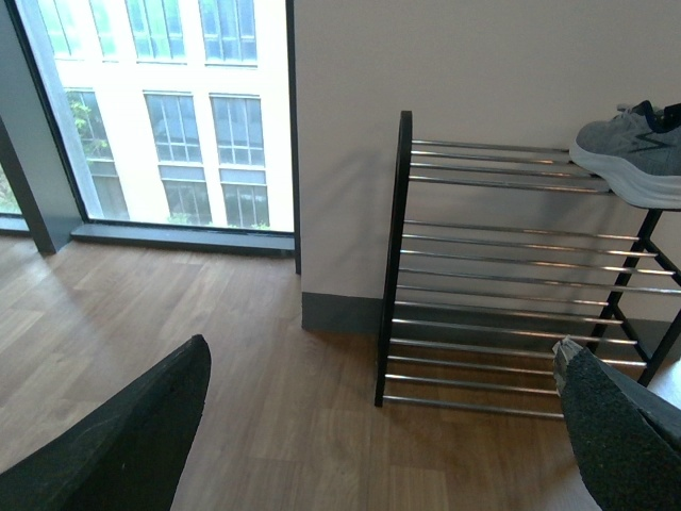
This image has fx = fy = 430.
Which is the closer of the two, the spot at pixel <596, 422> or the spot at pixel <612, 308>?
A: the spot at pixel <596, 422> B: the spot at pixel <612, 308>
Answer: A: the spot at pixel <596, 422>
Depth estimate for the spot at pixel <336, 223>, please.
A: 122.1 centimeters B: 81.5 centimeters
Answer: B: 81.5 centimeters
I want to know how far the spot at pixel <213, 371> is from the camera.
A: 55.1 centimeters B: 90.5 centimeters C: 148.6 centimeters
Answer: B: 90.5 centimeters
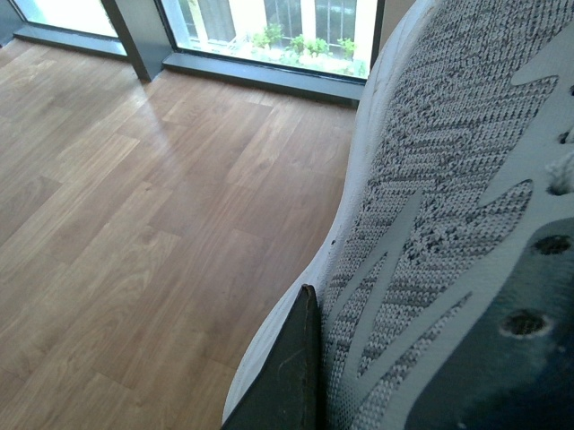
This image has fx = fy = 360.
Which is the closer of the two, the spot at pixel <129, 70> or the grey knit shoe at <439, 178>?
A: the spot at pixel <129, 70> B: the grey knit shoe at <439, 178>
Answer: B: the grey knit shoe at <439, 178>
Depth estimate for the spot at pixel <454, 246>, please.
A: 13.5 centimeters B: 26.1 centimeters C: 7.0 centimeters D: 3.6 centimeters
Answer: C: 7.0 centimeters
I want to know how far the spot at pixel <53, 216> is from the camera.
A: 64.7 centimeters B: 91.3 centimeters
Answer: B: 91.3 centimeters
